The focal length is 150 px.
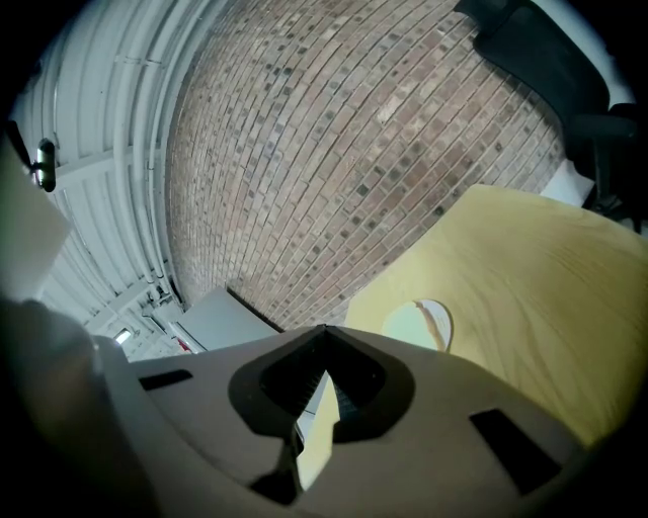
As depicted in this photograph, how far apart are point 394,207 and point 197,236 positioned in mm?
1600

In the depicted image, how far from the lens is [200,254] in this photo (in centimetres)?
132.0

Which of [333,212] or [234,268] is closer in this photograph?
[333,212]

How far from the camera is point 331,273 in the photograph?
2.914ft

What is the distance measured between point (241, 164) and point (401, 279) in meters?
0.950

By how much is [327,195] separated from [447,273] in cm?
56.6

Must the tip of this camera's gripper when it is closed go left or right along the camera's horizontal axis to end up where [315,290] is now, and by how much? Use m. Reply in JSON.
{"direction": "left", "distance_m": 0.055}

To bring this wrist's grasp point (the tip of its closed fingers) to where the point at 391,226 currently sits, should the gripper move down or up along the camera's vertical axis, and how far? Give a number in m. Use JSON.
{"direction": "up", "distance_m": 0.196}

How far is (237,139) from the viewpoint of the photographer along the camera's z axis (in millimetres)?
641

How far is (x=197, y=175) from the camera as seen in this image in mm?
850

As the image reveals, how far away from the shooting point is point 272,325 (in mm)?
1484

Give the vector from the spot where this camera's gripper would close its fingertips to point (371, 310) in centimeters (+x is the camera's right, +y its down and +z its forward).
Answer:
(15.5, 11.3, 35.4)

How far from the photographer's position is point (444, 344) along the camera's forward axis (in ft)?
0.574

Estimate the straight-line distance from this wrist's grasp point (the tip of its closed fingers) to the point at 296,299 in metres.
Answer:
1.073

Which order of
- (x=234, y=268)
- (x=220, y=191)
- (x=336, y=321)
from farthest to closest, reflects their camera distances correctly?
1. (x=234, y=268)
2. (x=336, y=321)
3. (x=220, y=191)

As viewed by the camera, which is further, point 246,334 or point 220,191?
point 246,334

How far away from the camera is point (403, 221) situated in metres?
0.619

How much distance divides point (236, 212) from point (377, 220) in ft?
2.794

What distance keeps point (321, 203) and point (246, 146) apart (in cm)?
52.4

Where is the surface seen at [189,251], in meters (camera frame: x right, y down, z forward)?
(-1.522, -0.073, 1.395)

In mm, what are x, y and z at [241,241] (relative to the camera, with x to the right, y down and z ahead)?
(-592, -118, 1007)

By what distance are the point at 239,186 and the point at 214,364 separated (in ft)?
3.237

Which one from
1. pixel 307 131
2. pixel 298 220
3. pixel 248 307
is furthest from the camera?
pixel 248 307

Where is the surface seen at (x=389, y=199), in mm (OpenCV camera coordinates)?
(273, -246, 595)

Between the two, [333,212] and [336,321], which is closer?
[333,212]

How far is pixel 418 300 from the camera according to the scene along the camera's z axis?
0.294 metres

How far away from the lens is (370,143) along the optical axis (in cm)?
50.6
